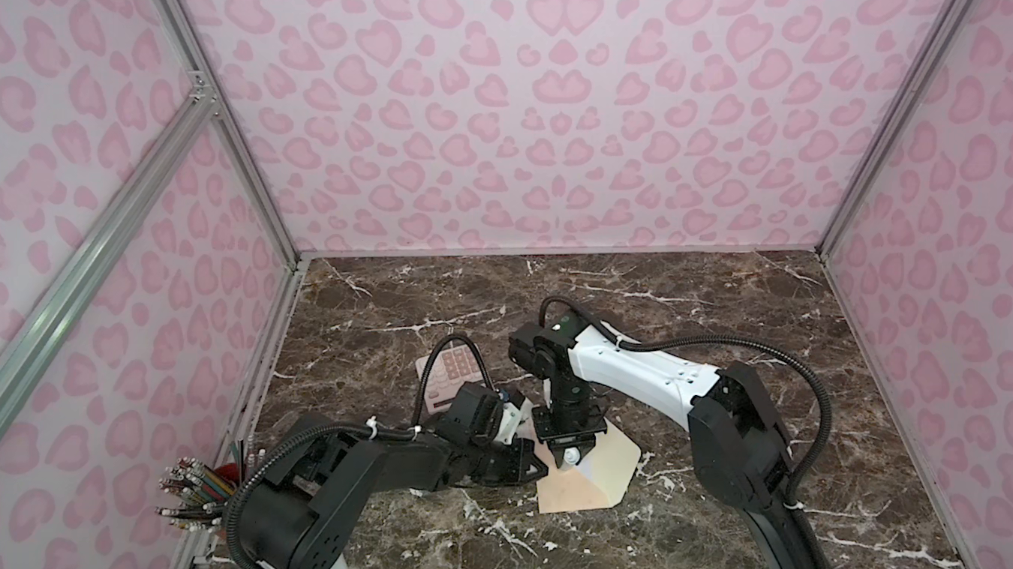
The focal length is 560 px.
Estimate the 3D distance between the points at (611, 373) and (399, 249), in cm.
75.1
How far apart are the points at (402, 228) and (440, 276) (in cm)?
13.9
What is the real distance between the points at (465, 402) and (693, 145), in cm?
66.6
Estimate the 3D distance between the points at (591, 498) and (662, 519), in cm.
11.2
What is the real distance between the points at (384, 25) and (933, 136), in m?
0.94
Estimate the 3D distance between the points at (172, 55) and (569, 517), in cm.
95.7
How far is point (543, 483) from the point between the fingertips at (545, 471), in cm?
1.9
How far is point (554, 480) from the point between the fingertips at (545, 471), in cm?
2.1
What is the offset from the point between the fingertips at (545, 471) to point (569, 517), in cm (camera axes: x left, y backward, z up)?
-3.7, 4.0, -5.9
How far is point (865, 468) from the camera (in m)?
0.92
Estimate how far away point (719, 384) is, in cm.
59.1
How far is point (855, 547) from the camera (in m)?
0.83
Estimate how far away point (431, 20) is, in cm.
90.3
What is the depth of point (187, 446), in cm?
92.9
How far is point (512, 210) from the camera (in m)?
1.19
